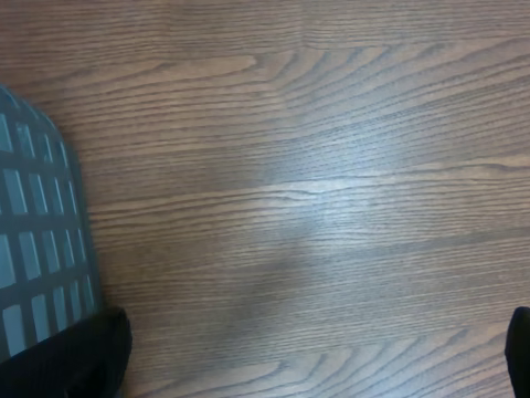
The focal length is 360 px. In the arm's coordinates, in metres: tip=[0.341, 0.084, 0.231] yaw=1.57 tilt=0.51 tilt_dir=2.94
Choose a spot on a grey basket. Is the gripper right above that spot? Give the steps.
Grey basket: pixel (28, 270)
Spot straight below the gripper: (282, 248)
Error right in the image ≈ -0.145 m
Error up in the image ≈ -0.002 m
Image right, in the arm's axes = (cos(yaw), sin(yaw)) = (cos(1.57), sin(1.57)) = (0.001, 1.000)
Image up, in the arm's axes = (-sin(yaw), cos(yaw)) = (-1.000, 0.001)
Move = error right × image right + error up × image up = -0.145 × (0.001, 1.000) + (-0.002) × (-1.000, 0.001) = (0.002, -0.145) m
Target = tip + move = (0.341, 0.084) + (0.002, -0.145) = (0.343, -0.061) m
Length of the move = √(0.002² + (-0.145)²) = 0.145 m
Lined up (within 0.02 m)? 0.145 ≥ 0.02, so no
